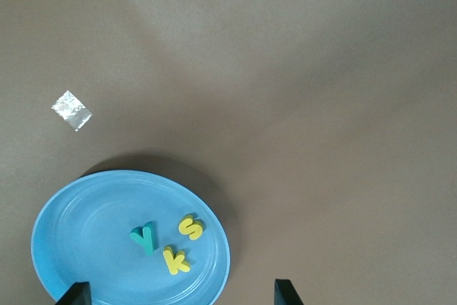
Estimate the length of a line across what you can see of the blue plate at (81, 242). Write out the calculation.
Physical size: about 19.4 cm
Opposite edges: (50, 198), (211, 303)
Size in the image = sqrt((211 - 50)^2 + (303 - 198)^2) = 192 px
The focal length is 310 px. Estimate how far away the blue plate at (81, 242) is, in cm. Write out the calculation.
Distance from the camera = focal length * physical size / size in the image = 310 * 19.4 / 192 = 31.3 cm
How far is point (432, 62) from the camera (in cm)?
26.3
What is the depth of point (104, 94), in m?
0.27
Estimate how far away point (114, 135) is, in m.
0.28
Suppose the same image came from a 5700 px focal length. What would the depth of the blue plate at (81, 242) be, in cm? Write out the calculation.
Distance from the camera = focal length * physical size / size in the image = 5700 * 19.4 / 192 = 575.9 cm
